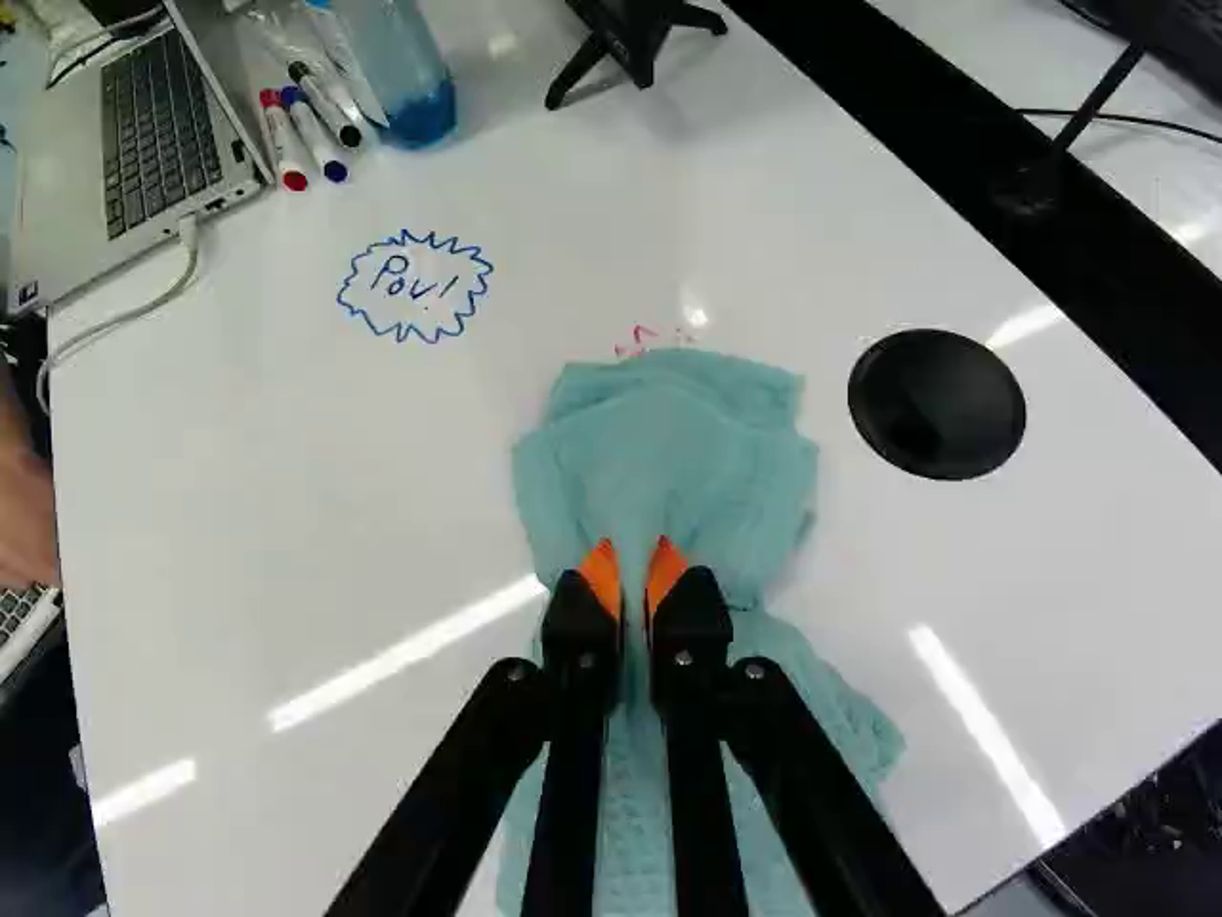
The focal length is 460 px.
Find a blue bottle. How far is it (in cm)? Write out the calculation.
Position in the image: (409, 77)
Opposite edges: (368, 78), (436, 48)
Size in the image = sqrt((436 - 368)^2 + (78 - 48)^2) = 74 px
Actual size ≈ 5.2 cm
Depth = focal length * actual size / size in the image = 460 * 5.2 / 74 = 32.3 cm
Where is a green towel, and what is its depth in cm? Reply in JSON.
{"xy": [676, 444], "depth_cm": 21.7}
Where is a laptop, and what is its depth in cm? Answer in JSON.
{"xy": [142, 142], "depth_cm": 37.0}
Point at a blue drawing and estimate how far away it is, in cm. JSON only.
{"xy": [413, 285], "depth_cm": 30.9}
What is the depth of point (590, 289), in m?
0.293
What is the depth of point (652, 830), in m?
0.164
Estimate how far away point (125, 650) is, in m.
0.250
